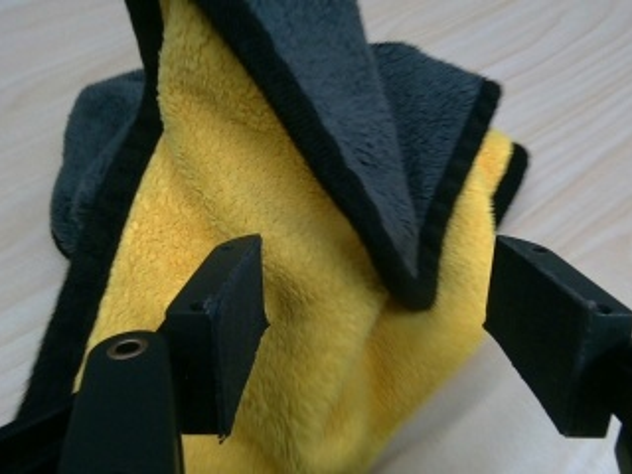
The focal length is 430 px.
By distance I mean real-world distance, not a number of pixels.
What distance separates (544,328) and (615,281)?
107mm

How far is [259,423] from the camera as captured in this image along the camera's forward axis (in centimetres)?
10.0

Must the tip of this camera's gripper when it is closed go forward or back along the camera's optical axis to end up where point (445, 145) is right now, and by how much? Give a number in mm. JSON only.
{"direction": "forward", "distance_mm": 28}

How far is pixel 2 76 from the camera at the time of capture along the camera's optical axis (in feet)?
0.769

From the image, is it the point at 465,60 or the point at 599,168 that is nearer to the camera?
the point at 599,168

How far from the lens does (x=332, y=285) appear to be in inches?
4.40

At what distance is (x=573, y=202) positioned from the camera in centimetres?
17.7

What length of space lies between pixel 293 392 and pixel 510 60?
0.220 metres

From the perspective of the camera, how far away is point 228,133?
0.128m

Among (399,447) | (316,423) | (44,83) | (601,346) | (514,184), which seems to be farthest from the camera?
(44,83)

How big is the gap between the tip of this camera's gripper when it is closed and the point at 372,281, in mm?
13

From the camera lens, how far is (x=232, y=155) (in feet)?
0.423

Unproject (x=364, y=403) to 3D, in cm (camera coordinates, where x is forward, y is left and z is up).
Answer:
(12.3, -1.4, -4.8)

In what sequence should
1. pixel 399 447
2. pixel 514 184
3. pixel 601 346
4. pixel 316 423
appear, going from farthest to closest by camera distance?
pixel 514 184, pixel 399 447, pixel 316 423, pixel 601 346

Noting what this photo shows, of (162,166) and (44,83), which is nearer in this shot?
(162,166)

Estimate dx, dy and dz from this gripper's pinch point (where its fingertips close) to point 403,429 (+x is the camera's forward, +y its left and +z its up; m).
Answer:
(0.018, -0.011, -0.052)

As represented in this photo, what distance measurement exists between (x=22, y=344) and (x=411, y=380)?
13.1 centimetres

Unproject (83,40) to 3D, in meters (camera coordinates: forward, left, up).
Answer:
(0.251, 0.132, 0.113)

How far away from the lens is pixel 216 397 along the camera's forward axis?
2.66 inches

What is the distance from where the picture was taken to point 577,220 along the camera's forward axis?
0.172 m

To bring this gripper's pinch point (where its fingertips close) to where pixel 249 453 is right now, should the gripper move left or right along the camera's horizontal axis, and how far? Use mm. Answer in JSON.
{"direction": "left", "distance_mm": 31}

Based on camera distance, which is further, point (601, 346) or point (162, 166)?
point (162, 166)

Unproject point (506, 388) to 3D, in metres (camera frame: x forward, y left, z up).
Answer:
(0.136, -0.062, -0.049)

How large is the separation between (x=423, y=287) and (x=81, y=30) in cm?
25.2

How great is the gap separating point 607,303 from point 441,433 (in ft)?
0.265

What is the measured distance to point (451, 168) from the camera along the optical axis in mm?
138

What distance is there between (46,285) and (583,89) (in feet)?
0.866
